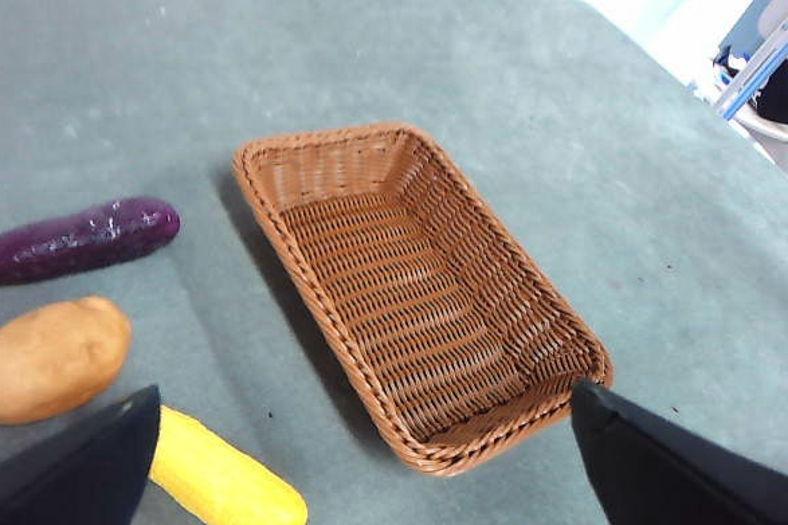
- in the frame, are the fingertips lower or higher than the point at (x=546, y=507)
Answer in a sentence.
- The fingertips are higher in the frame.
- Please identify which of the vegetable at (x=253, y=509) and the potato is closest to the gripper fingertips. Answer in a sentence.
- The closer one is the vegetable.
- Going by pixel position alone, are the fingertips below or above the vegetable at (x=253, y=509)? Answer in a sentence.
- The fingertips appear above the vegetable at (x=253, y=509) in the image.
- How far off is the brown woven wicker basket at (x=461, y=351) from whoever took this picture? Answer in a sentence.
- The brown woven wicker basket sits about 491 mm away.
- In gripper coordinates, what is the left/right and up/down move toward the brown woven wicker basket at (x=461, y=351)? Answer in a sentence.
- The sideways and vertical offset from the gripper's axis to the brown woven wicker basket at (x=461, y=351) is 75 mm to the right and 154 mm down.
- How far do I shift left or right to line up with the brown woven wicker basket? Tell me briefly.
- 75 mm to the right.
